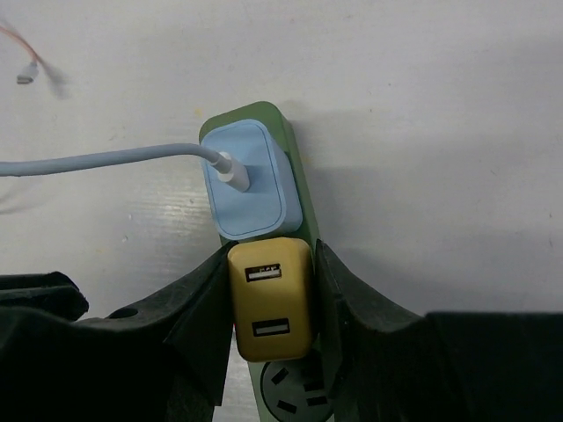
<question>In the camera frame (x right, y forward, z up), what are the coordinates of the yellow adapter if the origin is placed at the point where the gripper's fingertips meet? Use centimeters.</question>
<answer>(0.0, -3.7, -0.1)</answer>
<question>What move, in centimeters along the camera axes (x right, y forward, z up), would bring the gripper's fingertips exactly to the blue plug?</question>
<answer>(-0.2, -2.9, 1.8)</answer>
